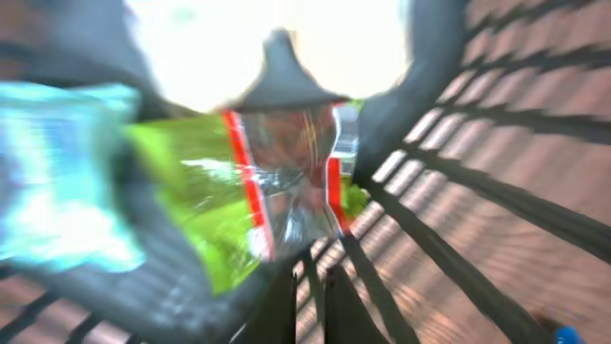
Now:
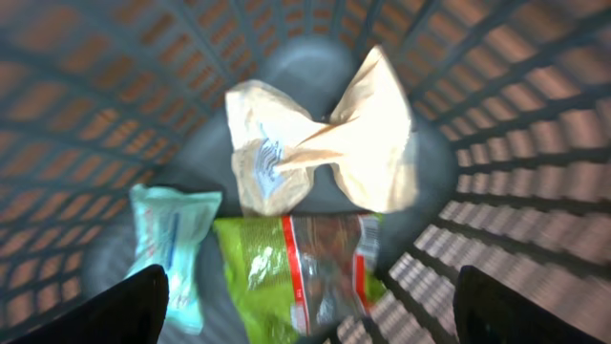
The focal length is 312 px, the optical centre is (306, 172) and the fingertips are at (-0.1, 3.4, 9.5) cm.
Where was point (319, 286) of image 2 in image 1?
[282, 201]
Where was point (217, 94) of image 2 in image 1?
out of view
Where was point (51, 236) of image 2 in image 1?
out of view
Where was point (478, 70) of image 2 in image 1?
out of view
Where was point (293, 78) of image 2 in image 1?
out of view
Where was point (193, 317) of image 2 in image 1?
[126, 251]
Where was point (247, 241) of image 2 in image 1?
[182, 150]
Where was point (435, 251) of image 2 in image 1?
[434, 142]
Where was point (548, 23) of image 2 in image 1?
out of view
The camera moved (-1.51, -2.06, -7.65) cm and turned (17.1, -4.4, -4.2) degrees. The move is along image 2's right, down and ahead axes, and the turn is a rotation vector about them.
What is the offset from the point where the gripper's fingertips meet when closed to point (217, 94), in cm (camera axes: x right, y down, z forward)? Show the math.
In image 1: out of view, so can't triangulate
Estimated depth ≈ 27.4 cm
Right of the camera ≈ -7.9 cm
Down from the camera ≈ -7.0 cm
From the fingertips = (right, down, depth) - fingertips = (-7.9, -7.0, 27.4) - (-0.1, 3.4, 9.5) = (-7.8, -10.4, 17.9) cm
Is that point where the fingertips would close? no
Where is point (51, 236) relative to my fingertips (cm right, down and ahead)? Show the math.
In image 1: out of view, so can't triangulate
Estimated depth ≈ 24.2 cm
Right of the camera ≈ -20.1 cm
Down from the camera ≈ 5.0 cm
From the fingertips = (right, down, depth) - fingertips = (-20.1, 5.0, 24.2) - (-0.1, 3.4, 9.5) = (-20.0, 1.6, 14.7) cm
Is that point where the fingertips would close? no
